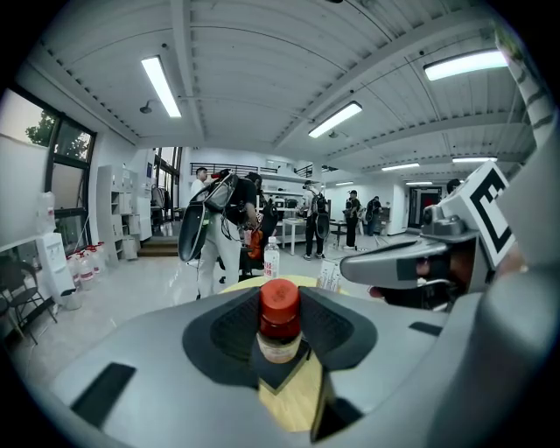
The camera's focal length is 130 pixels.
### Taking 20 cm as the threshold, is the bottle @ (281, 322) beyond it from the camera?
no

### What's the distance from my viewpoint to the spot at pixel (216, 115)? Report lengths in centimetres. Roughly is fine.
202 cm

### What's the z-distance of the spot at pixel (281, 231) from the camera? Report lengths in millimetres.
3453 mm

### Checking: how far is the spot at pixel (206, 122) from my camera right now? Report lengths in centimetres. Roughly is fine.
218 cm

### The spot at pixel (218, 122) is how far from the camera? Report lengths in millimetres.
2287 mm

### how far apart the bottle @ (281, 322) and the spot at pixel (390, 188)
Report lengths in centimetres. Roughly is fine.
696 cm

